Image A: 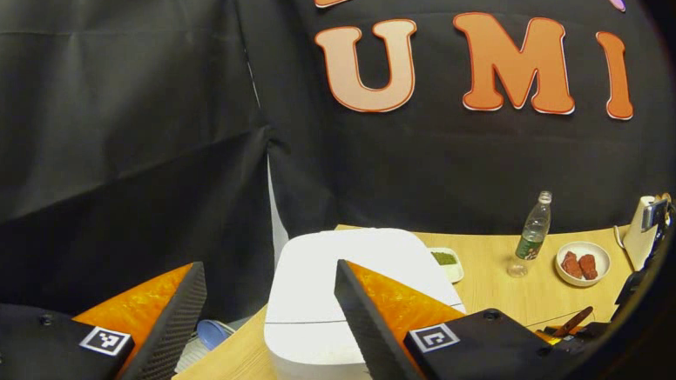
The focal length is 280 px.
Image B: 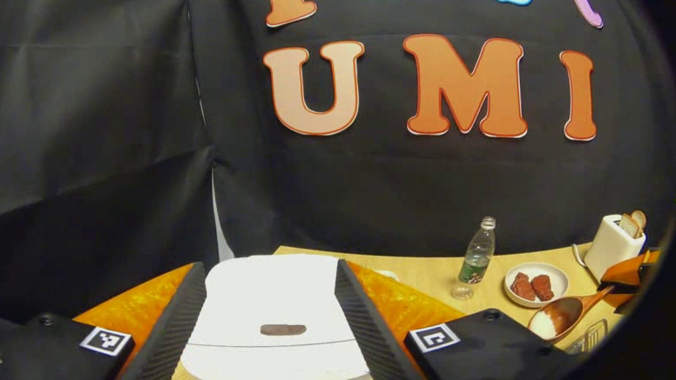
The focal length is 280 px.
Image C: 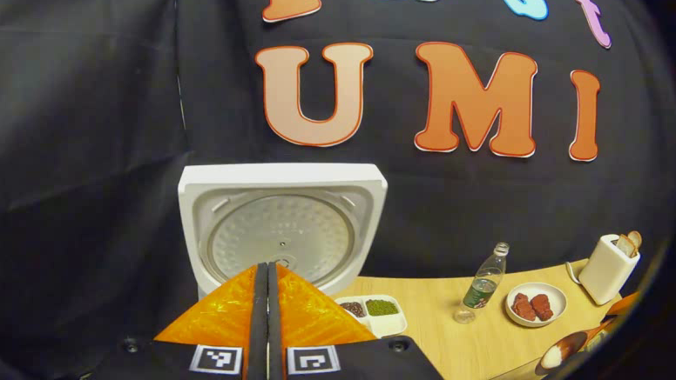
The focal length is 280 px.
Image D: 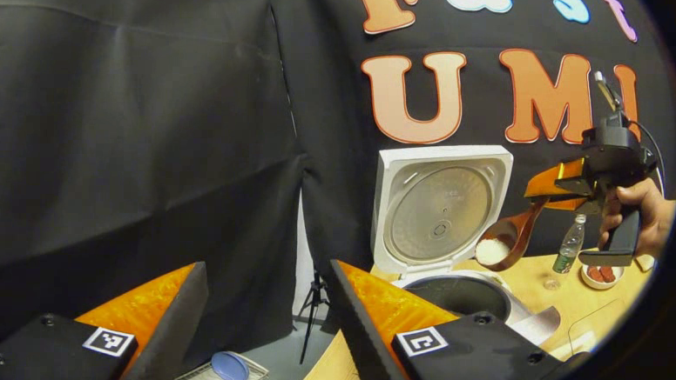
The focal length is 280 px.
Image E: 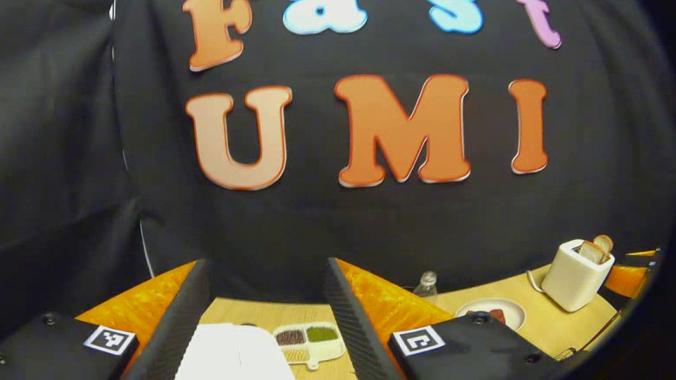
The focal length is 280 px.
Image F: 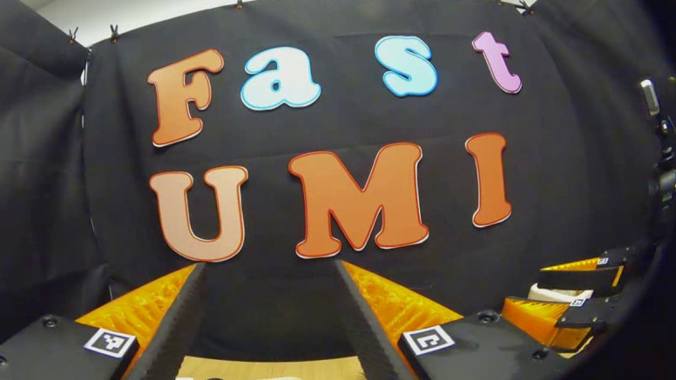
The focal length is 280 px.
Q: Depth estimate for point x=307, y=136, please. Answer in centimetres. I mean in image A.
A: 103.7 cm.
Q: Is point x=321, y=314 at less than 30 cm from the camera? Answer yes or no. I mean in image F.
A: No.
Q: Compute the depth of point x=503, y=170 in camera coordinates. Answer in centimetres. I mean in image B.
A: 70.7 cm.
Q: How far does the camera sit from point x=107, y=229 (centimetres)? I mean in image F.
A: 72.1 cm.
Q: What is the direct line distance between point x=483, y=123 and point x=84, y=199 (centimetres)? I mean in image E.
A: 114.4 cm.
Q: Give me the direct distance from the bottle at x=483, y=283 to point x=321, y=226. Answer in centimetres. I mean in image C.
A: 39.3 cm.
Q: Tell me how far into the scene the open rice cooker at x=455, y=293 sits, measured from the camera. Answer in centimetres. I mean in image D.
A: 45.3 cm.
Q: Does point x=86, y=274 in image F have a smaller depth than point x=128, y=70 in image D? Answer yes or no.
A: No.
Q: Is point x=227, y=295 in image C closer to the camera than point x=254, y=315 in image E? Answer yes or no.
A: Yes.
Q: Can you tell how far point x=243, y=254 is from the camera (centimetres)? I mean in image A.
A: 105.6 cm.
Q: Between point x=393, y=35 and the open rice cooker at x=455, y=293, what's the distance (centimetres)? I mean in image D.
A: 83.3 cm.
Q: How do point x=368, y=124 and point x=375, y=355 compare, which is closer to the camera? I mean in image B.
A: Point x=375, y=355.
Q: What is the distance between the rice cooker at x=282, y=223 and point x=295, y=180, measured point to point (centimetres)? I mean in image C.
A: 7.2 cm.
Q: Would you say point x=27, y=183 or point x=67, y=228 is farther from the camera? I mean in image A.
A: Point x=67, y=228.
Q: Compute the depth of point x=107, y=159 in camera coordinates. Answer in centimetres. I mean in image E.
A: 66.1 cm.
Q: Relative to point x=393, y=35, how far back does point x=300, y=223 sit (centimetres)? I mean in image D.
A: 37.9 cm.
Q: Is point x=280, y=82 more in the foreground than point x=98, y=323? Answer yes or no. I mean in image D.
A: No.
